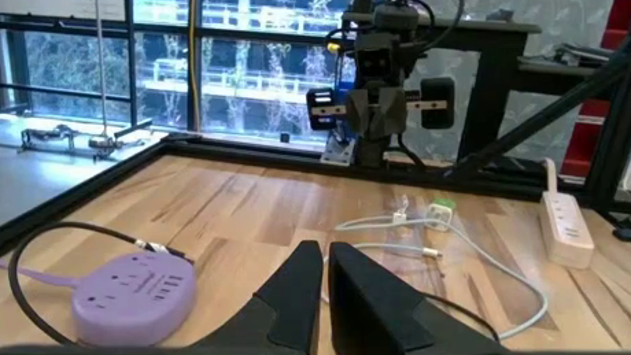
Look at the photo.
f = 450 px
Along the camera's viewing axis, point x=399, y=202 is 27 inches out.
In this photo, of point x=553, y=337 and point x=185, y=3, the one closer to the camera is point x=553, y=337.
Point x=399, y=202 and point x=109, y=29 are 133 inches apart.
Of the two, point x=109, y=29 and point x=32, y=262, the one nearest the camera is point x=32, y=262.
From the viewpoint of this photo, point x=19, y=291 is 14 inches away.
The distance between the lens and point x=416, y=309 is 3 inches.
